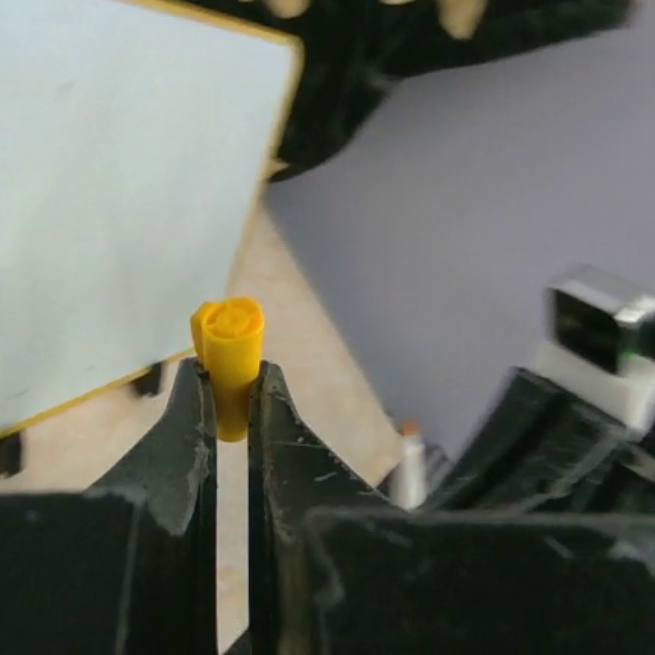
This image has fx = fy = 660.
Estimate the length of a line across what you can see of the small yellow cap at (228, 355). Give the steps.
Actual span ≈ 3.1 cm
Opposite edges: (228, 300), (228, 440)
Span in the image = 440 - 300 = 140 px
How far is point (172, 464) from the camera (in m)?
0.090
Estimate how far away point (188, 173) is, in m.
0.472
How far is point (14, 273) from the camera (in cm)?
36.7
